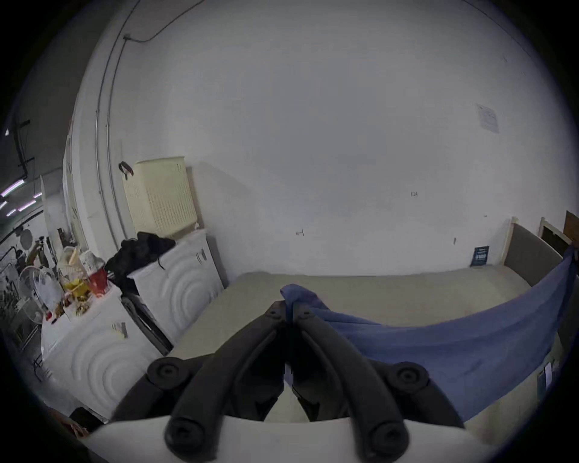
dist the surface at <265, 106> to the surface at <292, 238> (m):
0.772
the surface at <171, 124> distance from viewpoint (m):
0.926
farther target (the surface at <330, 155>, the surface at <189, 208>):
surface at <189, 208>
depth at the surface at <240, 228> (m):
1.081
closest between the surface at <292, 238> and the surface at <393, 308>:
surface at <393, 308>
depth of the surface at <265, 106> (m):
0.759
